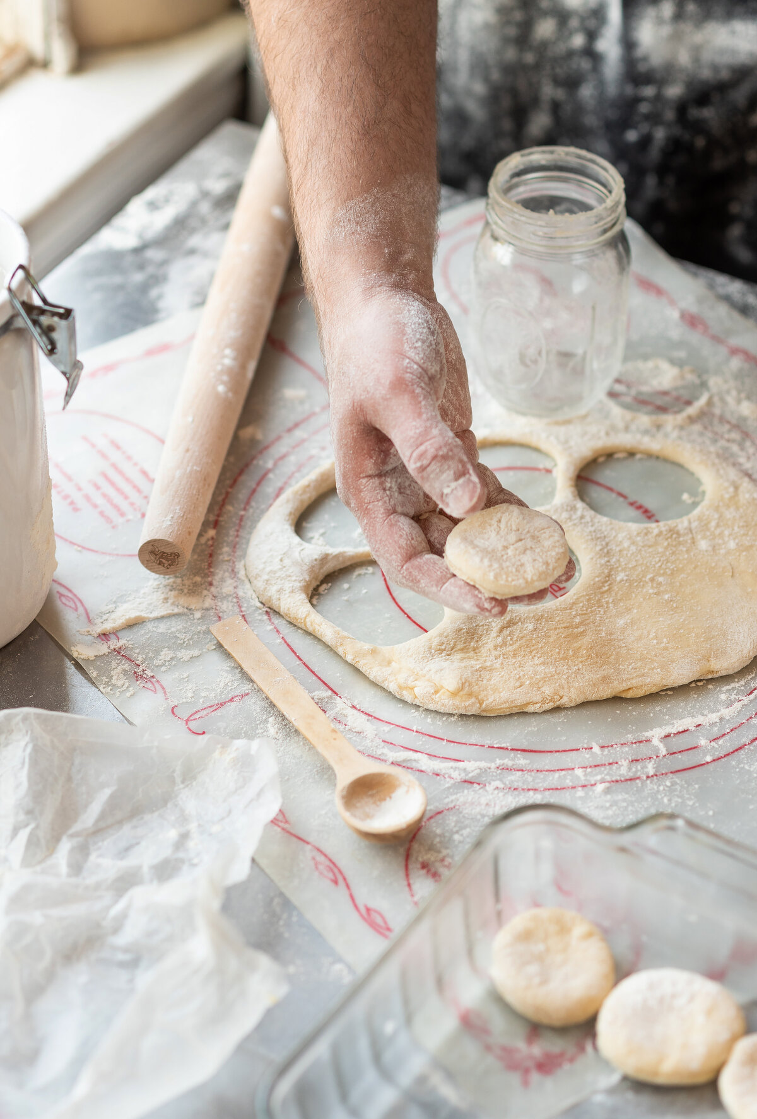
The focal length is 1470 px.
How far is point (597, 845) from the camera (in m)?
0.568
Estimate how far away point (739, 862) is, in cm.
55.7
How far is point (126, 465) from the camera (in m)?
0.810
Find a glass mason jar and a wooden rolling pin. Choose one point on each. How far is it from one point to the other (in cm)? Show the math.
Glass mason jar: at (551, 282), depth ≈ 80.0 cm
Wooden rolling pin: at (219, 358), depth ≈ 82.6 cm
Difference across the image ≈ 18.6 cm
Depth difference = 82.6 - 80.0 = 2.6 cm
Straight-line distance = √(difference across the image² + depth difference²) = √(18.6² + 2.6²) = 18.8 cm
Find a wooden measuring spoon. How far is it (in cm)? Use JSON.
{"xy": [356, 774], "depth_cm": 63.0}
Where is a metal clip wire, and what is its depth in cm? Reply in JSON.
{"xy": [49, 330], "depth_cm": 60.4}
